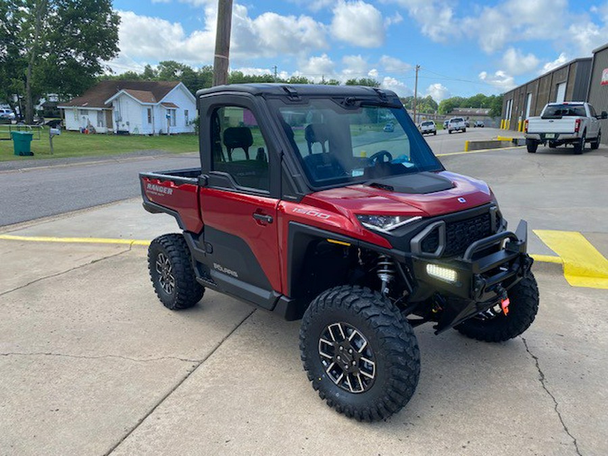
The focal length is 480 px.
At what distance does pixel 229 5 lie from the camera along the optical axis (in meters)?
8.23

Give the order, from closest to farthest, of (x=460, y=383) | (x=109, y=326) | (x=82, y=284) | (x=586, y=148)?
(x=460, y=383)
(x=109, y=326)
(x=82, y=284)
(x=586, y=148)

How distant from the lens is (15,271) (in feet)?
19.3

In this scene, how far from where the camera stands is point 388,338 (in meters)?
2.70

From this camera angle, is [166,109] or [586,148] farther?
[166,109]

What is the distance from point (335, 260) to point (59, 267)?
4183mm

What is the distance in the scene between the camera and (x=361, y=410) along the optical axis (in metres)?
2.86

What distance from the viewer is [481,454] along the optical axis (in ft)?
8.68

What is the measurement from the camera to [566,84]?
35.3 meters

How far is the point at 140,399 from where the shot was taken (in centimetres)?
317

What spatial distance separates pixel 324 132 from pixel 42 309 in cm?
335

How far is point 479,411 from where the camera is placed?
9.96ft

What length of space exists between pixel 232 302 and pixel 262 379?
150 cm

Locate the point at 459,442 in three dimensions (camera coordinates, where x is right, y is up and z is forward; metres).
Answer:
(0.89, -1.23, 2.75)

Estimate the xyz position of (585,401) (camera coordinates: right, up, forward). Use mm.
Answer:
(1851, -1142, 3148)

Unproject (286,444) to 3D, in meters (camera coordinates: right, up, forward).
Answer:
(-0.10, -1.24, 2.73)

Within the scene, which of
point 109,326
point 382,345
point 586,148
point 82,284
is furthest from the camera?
point 586,148

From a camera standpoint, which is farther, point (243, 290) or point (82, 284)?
point (82, 284)

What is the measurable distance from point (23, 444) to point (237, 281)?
169 cm

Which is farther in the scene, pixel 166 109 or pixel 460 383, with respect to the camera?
pixel 166 109

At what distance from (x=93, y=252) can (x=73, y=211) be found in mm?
3656

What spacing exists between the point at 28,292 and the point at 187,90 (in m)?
49.7

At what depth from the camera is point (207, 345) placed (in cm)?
394
